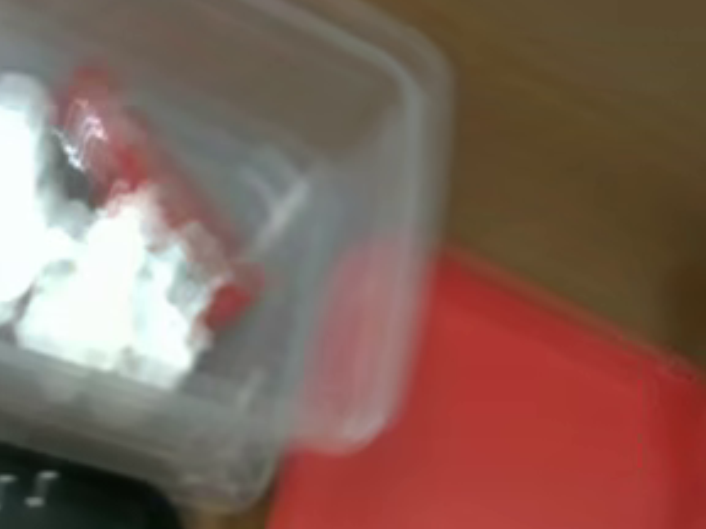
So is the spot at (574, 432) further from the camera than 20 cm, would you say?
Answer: Yes.
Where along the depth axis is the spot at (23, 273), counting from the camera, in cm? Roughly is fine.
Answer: Approximately 31 cm.
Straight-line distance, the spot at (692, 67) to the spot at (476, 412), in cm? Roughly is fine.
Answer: Approximately 31 cm.
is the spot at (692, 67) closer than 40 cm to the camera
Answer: No.
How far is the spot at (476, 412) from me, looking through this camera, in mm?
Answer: Approximately 429 mm.
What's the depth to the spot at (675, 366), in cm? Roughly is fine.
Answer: Approximately 50 cm.
